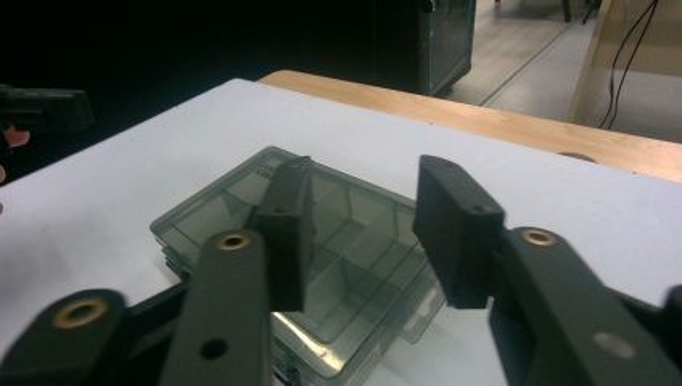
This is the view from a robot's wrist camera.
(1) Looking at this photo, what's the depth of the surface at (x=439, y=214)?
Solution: Estimated at 8.8 cm.
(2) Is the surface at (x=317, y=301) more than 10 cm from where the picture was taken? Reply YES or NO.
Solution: YES
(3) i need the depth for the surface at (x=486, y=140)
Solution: 38.0 cm, roughly.
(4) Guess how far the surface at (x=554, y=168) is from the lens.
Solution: Approximately 33.0 cm.
